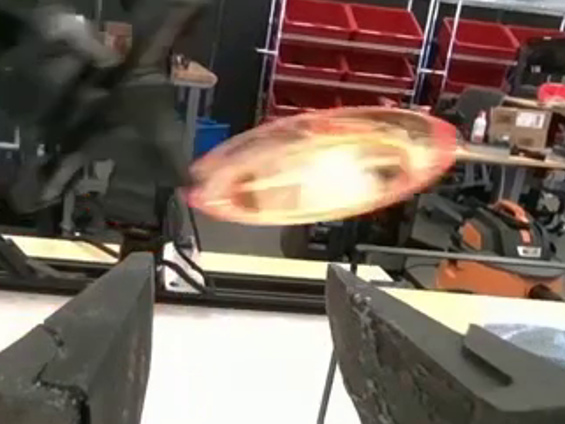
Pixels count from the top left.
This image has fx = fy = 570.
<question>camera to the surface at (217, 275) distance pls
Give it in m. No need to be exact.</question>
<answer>0.75 m</answer>
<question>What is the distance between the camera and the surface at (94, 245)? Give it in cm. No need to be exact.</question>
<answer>78 cm</answer>
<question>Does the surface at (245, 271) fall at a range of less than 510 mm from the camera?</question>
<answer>no</answer>
